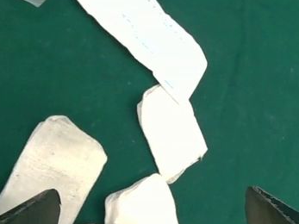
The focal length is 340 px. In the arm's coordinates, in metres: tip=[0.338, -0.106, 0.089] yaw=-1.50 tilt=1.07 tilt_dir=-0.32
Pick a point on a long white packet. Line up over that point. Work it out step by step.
Long white packet: at (140, 20)
Going straight down, the gripper lands at: (87, 186)
Gap right in the picture ~ 0.034 m
Gap up in the picture ~ 0.117 m
Picture right, in the arm's axes = (cos(yaw), sin(yaw)) = (cos(-1.50), sin(-1.50)) = (0.071, -0.997)
Picture up, in the arm's axes = (-sin(yaw), cos(yaw)) = (0.997, 0.071)
Move = gap right * picture right + gap up * picture up = 0.034 * (0.071, -0.997) + 0.117 * (0.997, 0.071) = (0.119, -0.026) m
New position = tip + move = (0.338, -0.106) + (0.119, -0.026) = (0.457, -0.132) m
Length of the move = sqrt(0.119**2 + (-0.026)**2) = 0.122 m
Lined up before the move (within 0.02 m)? 0.122 >= 0.02, so no
